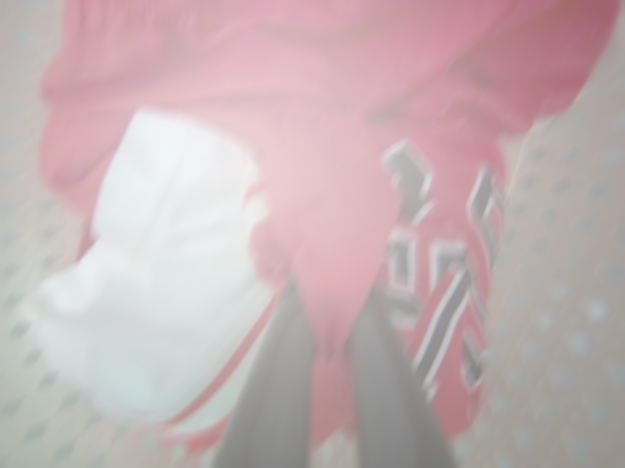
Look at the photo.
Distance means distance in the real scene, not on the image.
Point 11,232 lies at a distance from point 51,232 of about 2 cm.
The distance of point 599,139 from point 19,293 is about 30 cm.
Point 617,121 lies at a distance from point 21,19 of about 28 cm.
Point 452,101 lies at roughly 16 cm from the camera.
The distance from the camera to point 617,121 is 15 cm.
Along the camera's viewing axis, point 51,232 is 16 cm out.
